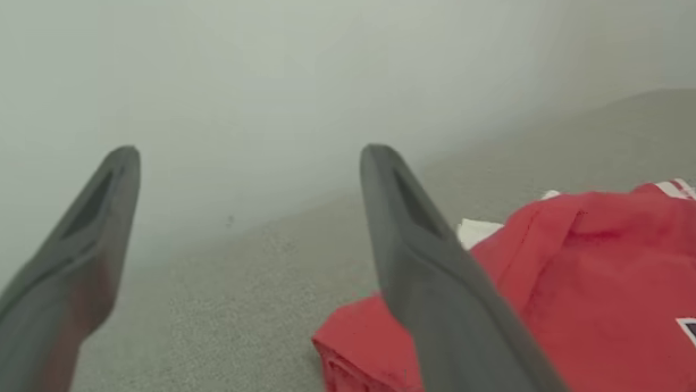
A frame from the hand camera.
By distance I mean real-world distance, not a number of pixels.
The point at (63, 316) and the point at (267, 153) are 47.0 cm apart.
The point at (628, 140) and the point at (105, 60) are 46.4 cm apart.
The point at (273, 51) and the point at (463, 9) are 22.2 cm apart.
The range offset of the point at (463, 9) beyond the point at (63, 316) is 52.0 cm.
